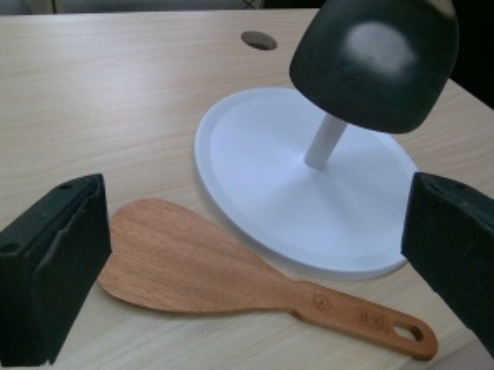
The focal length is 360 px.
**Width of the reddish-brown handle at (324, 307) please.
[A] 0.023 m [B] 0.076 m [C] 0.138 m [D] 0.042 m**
[A]

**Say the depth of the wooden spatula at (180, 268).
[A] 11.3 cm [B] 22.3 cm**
[B]

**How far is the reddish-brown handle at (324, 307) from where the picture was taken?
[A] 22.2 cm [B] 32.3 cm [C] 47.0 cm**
[A]

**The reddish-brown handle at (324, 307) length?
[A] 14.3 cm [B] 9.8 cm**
[B]

